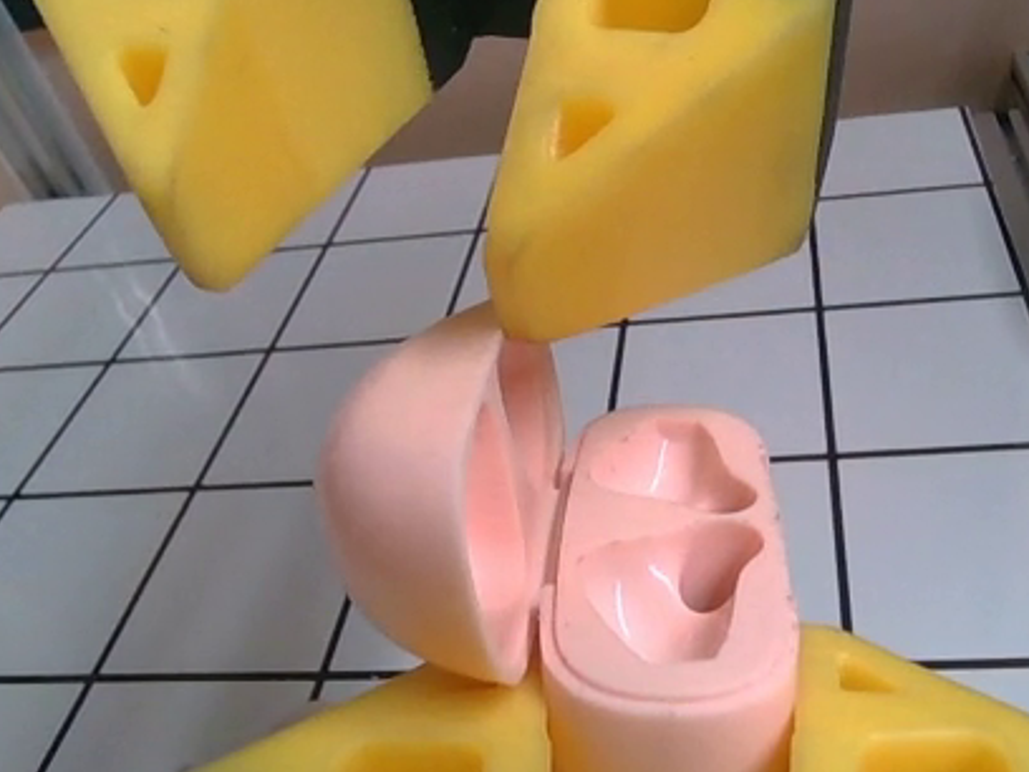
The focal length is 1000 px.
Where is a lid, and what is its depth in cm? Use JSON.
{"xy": [442, 455], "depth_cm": 7.1}
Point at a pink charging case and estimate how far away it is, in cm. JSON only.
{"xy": [629, 558], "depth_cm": 8.2}
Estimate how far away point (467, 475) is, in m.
0.076
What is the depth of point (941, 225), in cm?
53.9
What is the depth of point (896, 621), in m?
0.361
